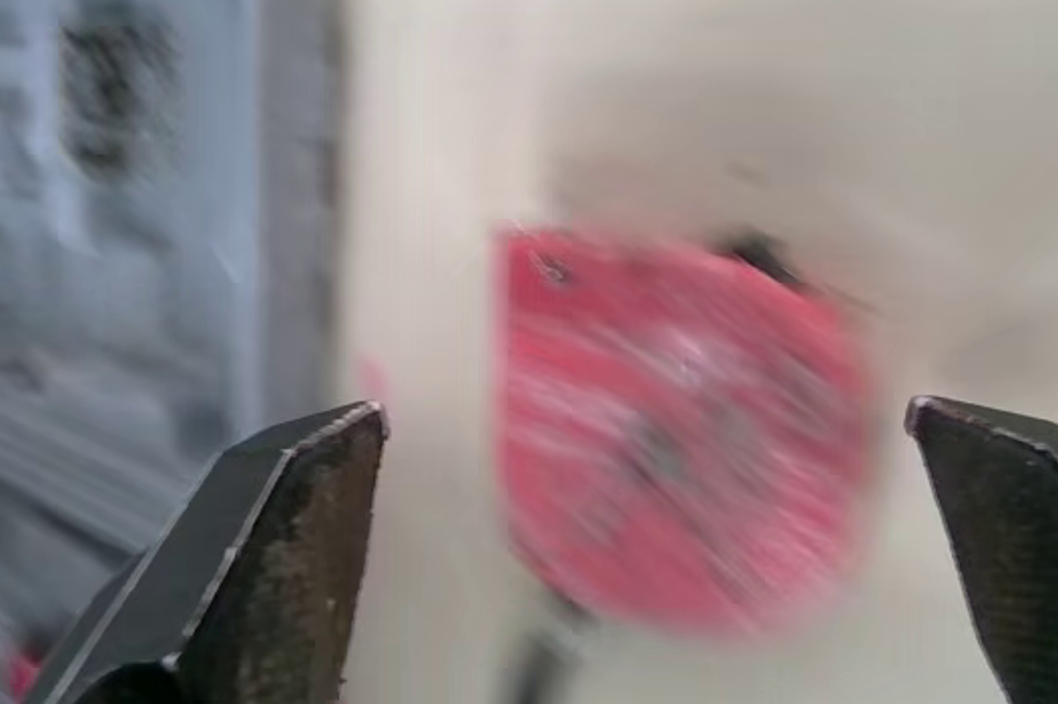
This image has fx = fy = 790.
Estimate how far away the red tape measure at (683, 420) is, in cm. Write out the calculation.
Physical span ≈ 5.2 cm
Edges: (679, 626), (687, 247)
Span in pixels = sqrt((687 - 679)^2 + (626 - 247)^2) = 379 px
Depth = focal length * physical span / span in pixels = 790 * 5.2 / 379 = 10.8 cm
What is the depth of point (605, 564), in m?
0.111
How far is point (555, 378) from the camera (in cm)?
11.2
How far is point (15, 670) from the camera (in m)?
0.231
